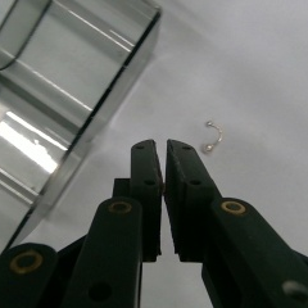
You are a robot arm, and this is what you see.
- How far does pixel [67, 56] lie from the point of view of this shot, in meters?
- 0.147 meters.
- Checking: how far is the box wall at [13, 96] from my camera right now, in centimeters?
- 14.9 centimeters.
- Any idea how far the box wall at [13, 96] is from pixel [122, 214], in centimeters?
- 11.8 centimeters.
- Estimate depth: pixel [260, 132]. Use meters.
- 0.154 meters.
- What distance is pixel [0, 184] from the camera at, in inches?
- 6.1 inches.
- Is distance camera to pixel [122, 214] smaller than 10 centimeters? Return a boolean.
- True
